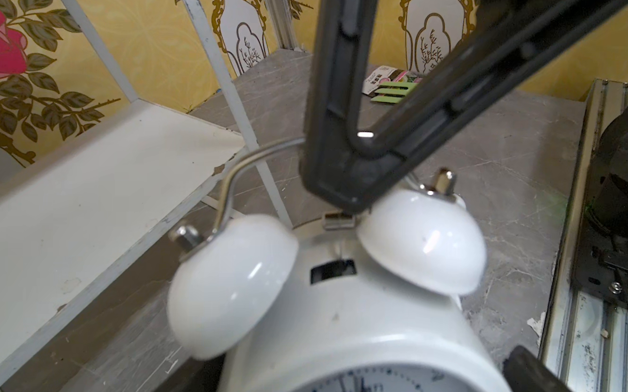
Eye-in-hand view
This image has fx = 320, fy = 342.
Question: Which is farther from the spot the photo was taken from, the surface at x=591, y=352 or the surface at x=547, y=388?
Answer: The surface at x=591, y=352, by depth.

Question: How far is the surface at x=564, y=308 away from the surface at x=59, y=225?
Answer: About 0.451 m.

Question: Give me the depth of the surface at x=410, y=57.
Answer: Roughly 0.694 m.

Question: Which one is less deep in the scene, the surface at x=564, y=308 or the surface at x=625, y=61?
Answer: The surface at x=564, y=308, it seems.

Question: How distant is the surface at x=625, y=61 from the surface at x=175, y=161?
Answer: I'd say 0.680 m.

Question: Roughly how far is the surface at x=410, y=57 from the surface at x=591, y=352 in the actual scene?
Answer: Close to 0.618 m.

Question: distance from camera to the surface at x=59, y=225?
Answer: It's 0.281 m away.

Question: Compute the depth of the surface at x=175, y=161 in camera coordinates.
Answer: Roughly 0.305 m.

